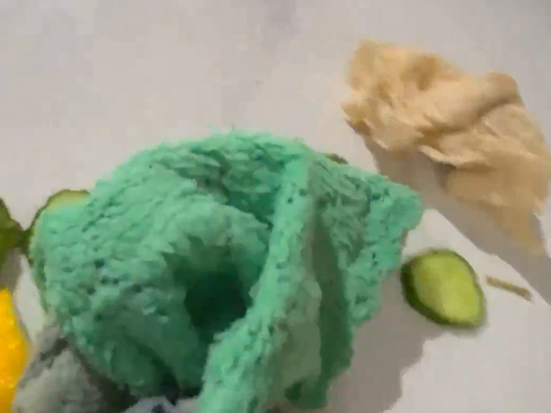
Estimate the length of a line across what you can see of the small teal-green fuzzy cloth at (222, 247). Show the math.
Physical size ≈ 6.8 cm
Opposite edges: (135, 155), (340, 372)
Apparent size = √((340 − 135)² + (372 − 155)²) = 299 px
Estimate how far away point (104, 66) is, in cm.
17.4
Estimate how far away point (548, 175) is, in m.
0.16
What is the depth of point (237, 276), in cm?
10.5
